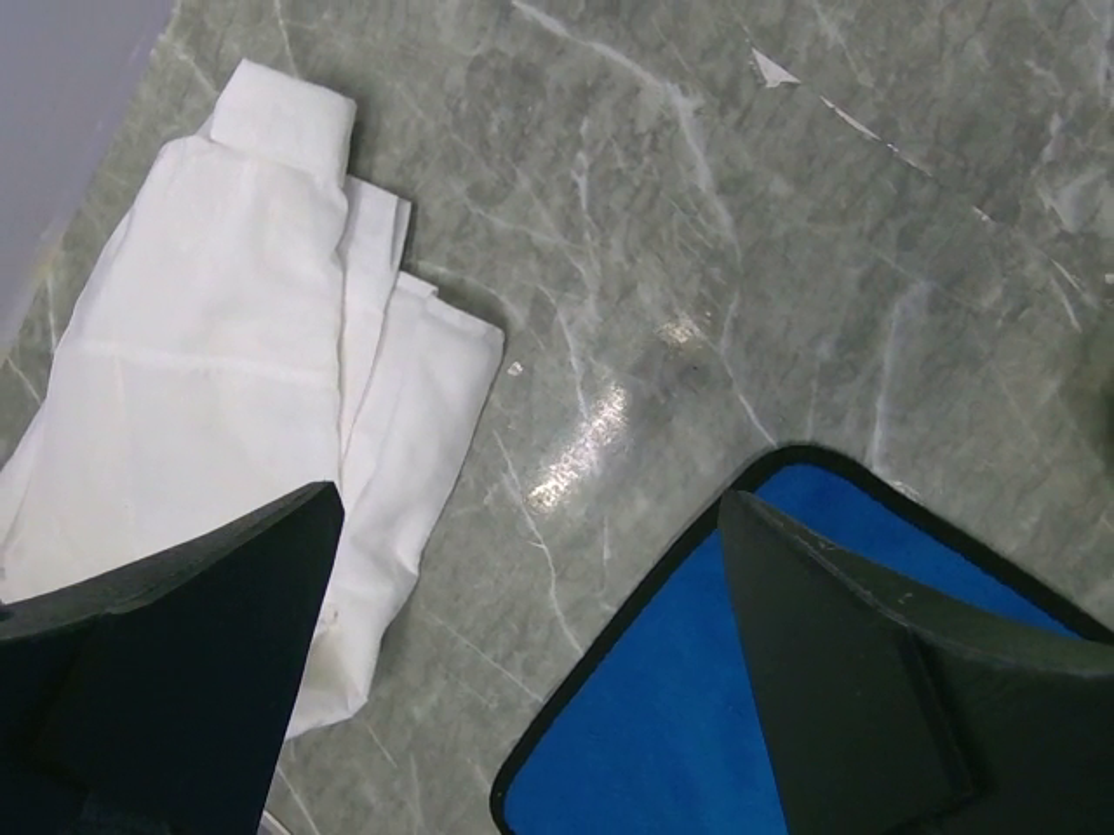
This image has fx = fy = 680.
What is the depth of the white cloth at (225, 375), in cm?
37.9
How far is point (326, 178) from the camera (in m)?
0.326
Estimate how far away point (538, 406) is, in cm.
34.3
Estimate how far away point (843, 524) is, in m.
0.307
